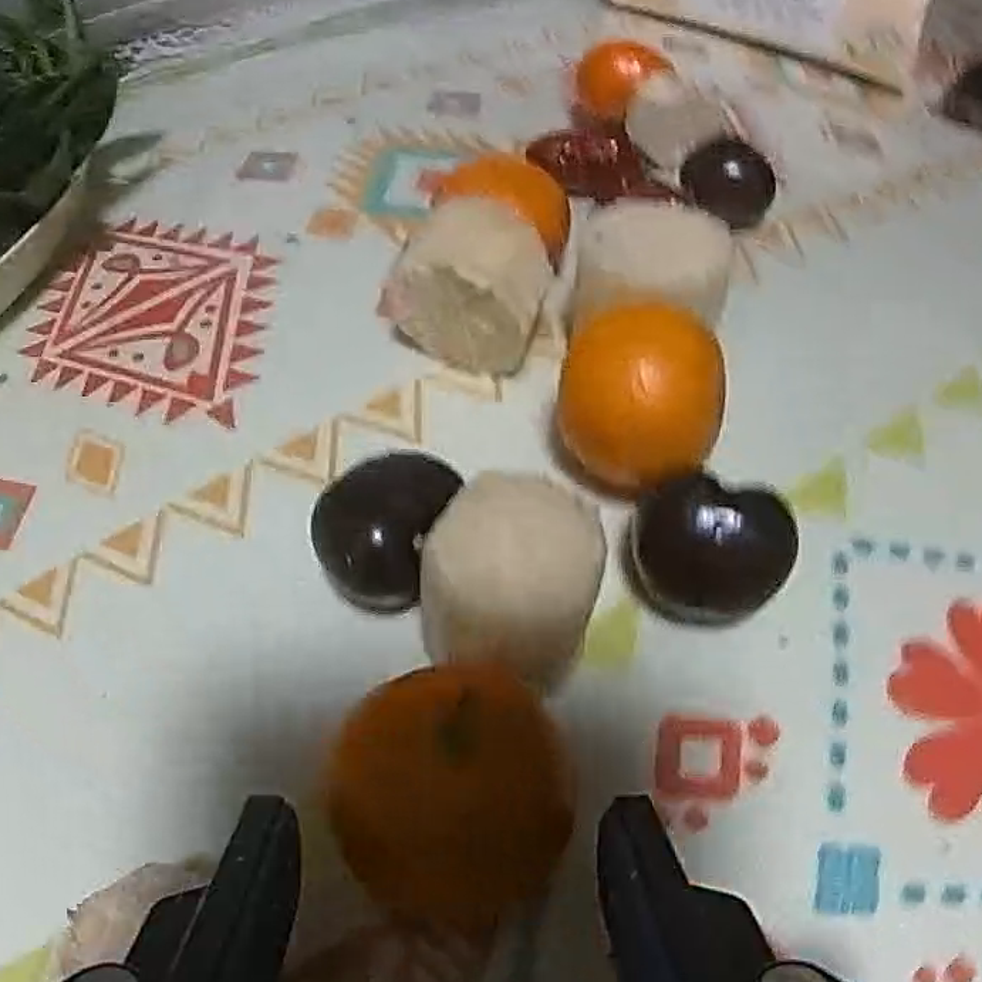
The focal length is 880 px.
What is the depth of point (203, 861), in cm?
13.5
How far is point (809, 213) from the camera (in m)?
0.23
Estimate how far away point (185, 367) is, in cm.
19.8
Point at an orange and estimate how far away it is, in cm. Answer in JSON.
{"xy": [643, 375], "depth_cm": 14.8}
